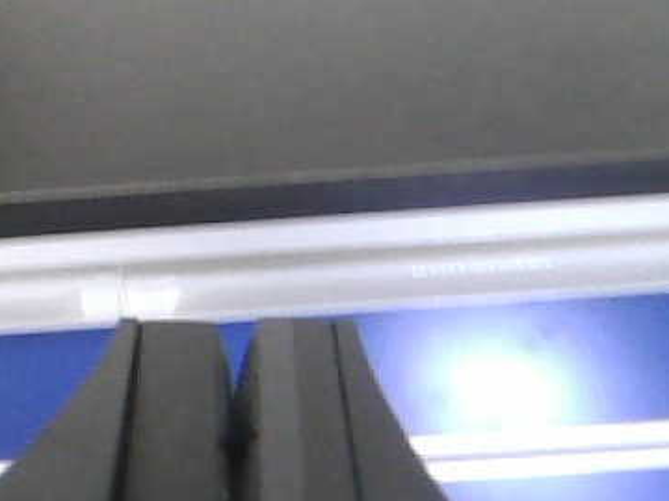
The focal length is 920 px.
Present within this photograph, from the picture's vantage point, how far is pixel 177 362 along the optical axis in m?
0.109

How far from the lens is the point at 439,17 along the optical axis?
45.2 centimetres

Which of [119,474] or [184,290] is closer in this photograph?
[119,474]

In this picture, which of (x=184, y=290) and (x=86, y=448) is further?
(x=184, y=290)

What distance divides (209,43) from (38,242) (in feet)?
0.447

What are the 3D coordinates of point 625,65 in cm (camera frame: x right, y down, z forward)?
(12.8, -8.2, 41.5)

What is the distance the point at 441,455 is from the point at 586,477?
8.8cm

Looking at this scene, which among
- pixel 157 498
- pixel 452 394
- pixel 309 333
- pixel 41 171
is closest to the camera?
pixel 157 498

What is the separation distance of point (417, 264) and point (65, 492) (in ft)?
1.053

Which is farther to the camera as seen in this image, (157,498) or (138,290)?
(138,290)

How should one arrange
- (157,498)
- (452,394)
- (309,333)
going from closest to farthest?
(157,498)
(309,333)
(452,394)

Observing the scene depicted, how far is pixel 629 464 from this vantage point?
0.554 metres

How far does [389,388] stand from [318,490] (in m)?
0.399

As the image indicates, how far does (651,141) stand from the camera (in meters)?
0.371

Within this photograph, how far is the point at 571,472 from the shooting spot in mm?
551

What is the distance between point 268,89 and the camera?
1.321 ft

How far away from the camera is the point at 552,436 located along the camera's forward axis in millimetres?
527

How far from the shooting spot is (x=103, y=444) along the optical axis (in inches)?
3.53

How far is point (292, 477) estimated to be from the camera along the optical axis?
88 mm

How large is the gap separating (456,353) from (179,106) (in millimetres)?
185

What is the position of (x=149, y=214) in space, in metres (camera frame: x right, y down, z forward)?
(-0.073, -0.014, 0.357)

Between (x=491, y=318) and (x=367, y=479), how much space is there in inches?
14.22

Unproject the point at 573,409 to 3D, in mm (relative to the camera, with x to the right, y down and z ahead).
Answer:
(124, 82, 511)
